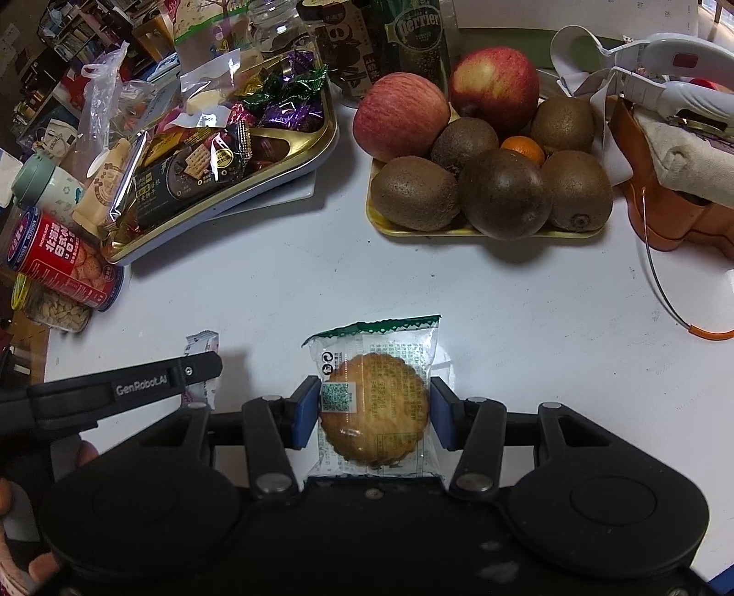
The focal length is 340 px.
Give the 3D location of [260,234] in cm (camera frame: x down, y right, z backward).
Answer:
(-6.1, -10.8, -30.0)

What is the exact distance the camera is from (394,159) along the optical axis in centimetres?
22.9

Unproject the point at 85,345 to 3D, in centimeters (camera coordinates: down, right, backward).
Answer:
(6.1, -39.3, -33.4)

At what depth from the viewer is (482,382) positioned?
211 millimetres

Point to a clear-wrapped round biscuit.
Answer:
[374,412]

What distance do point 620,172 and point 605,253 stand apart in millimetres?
66

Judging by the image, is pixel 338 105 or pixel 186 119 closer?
pixel 186 119

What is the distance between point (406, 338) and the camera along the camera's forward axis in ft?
0.464

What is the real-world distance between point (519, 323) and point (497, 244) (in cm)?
6.1

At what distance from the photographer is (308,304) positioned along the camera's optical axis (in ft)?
0.861

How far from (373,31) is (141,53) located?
2.697 meters

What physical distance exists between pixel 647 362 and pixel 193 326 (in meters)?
0.377

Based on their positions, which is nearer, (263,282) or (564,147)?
(564,147)

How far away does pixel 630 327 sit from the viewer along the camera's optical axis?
0.633ft

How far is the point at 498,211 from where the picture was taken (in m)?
0.186

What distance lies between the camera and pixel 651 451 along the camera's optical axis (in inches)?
6.30

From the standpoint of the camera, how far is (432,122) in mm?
223

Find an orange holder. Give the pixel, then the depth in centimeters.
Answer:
[665,215], 17.5 centimeters

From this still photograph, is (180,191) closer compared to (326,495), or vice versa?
(326,495)
